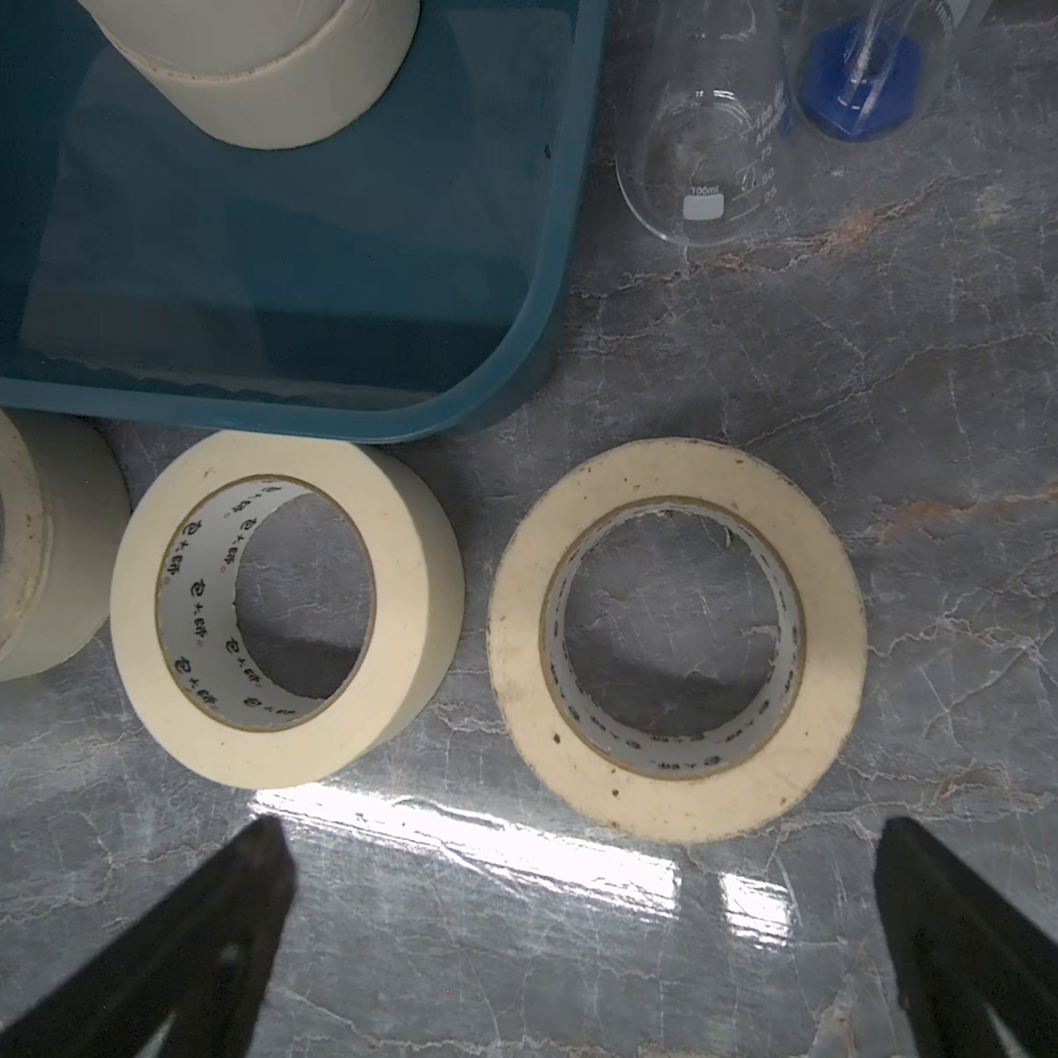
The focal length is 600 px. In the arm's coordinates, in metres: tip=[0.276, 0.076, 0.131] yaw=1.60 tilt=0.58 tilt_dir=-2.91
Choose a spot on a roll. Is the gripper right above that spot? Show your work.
Roll: pixel (673, 787)
Where the gripper would land: (623, 702)
Error right in the image ~ 0.017 m
Error up in the image ~ -0.016 m
Image right, in the arm's axes = (cos(yaw), sin(yaw)) = (cos(1.60), sin(1.60)) = (-0.029, 1.000)
Image up, in the arm's axes = (-sin(yaw), cos(yaw)) = (-1.000, -0.029)
Move = error right * image right + error up * image up = 0.017 * (-0.029, 1.000) + (-0.016) * (-1.000, -0.029) = (0.016, 0.017) m
New position = tip + move = (0.276, 0.076) + (0.016, 0.017) = (0.292, 0.093) m
Distance to move = sqrt(0.016**2 + 0.017**2) = 0.023 m
Lined up (within 0.02 m)? 0.023 >= 0.02, so no
